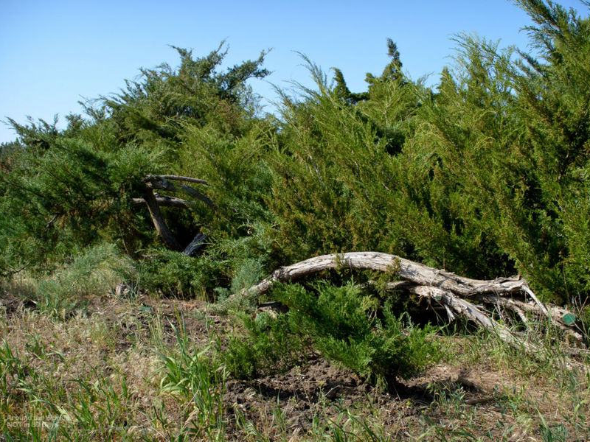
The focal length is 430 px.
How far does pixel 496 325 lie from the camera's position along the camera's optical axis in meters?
2.91

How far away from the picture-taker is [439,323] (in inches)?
149

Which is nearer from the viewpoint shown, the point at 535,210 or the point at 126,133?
the point at 535,210

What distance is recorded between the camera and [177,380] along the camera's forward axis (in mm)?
2301

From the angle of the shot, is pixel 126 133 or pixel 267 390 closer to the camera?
pixel 267 390

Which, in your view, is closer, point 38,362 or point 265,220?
point 38,362

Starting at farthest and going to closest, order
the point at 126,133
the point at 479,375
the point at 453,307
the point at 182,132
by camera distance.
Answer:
the point at 126,133, the point at 182,132, the point at 453,307, the point at 479,375

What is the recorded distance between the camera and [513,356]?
8.99 ft

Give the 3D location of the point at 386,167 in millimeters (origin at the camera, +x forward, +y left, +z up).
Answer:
(3569, -769, 448)

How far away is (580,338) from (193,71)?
1223 cm

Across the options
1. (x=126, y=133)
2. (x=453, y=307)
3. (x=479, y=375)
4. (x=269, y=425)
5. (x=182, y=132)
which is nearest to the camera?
(x=269, y=425)

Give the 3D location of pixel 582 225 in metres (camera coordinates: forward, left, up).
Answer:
(2.52, -1.71, -0.03)

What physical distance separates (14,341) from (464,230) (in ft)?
11.1

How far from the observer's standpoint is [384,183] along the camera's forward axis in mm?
3629

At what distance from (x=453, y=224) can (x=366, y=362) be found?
1482 millimetres

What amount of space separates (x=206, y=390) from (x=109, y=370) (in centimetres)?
90

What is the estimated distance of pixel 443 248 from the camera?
328 cm

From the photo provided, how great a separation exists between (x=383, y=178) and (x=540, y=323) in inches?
62.2

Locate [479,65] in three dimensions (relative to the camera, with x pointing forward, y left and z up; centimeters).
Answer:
(347, -151, 128)

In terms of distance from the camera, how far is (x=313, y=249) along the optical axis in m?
4.06

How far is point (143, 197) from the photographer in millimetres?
5358

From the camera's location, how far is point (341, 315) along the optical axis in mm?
2541

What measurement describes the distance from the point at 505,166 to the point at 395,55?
60.6ft
